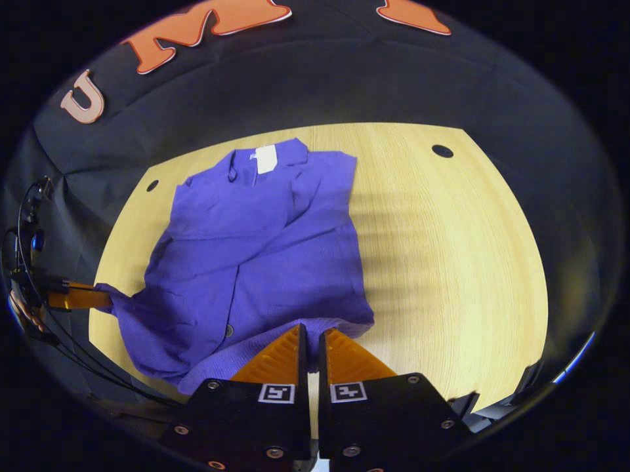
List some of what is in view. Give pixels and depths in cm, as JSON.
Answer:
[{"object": "shirt", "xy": [257, 248], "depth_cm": 30.0}]

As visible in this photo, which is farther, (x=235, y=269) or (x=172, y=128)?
(x=172, y=128)

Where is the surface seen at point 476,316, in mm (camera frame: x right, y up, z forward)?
(233, -127, 212)

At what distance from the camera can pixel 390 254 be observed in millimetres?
288

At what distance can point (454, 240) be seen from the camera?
281 millimetres

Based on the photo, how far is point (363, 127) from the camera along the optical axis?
47.2 centimetres

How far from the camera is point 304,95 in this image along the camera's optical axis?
0.39 meters

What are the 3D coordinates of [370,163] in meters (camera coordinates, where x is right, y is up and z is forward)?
(0.114, 0.167, 0.397)

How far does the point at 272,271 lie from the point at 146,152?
0.66 metres

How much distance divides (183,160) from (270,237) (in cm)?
51.1

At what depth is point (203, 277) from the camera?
0.29m

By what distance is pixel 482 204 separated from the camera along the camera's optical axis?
30.8cm

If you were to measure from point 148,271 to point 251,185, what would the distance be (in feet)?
0.96

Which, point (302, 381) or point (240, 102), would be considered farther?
point (240, 102)

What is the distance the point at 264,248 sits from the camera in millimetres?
301

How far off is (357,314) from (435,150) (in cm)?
43.8

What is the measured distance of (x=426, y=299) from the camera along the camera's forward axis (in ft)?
0.80
